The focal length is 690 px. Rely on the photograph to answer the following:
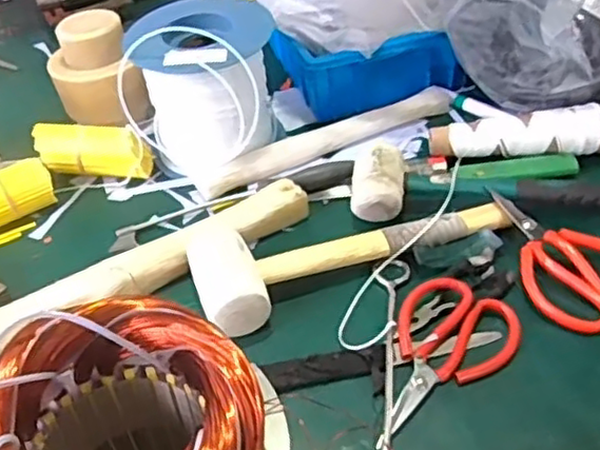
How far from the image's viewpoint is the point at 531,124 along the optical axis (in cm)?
69.7

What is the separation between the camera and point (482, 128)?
2.290 feet

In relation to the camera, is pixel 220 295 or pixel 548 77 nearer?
pixel 220 295

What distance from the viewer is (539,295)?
56.6 centimetres

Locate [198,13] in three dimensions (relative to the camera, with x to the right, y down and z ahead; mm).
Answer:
(-107, -220, 721)

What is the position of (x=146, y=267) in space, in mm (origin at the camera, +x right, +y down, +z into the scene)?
(-136, 37, 593)

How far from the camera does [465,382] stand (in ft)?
1.680

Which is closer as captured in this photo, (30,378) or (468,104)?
(30,378)

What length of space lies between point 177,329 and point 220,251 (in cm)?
26.0

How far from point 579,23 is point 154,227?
44.3 cm

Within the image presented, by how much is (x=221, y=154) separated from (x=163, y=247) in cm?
15.3

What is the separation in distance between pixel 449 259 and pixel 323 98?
25.6cm

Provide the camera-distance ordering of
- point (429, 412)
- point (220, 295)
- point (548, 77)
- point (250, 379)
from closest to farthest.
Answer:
point (250, 379) → point (429, 412) → point (220, 295) → point (548, 77)

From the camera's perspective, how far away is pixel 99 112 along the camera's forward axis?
2.494 ft

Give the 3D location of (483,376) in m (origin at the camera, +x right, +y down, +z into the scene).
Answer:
(0.135, 0.113, 0.515)

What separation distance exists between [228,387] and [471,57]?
19.70 inches

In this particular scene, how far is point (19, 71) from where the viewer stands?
96.9cm

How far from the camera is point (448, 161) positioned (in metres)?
0.707

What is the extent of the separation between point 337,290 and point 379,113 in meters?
0.266

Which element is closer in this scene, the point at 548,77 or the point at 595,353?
the point at 595,353

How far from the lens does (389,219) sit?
643 mm

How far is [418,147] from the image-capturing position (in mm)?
734

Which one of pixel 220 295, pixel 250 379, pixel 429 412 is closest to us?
pixel 250 379
